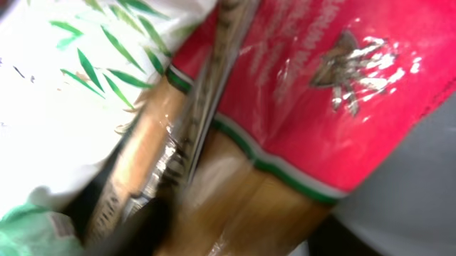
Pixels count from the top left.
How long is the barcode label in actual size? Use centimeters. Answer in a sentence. I'd put the barcode label at 1.2 cm.
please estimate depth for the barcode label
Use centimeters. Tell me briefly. Approximately 11.3 cm.
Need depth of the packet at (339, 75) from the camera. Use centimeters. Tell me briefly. Roughly 5.9 cm from the viewpoint.
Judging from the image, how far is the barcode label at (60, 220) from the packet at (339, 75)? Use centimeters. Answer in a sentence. That's roughly 13.7 cm.
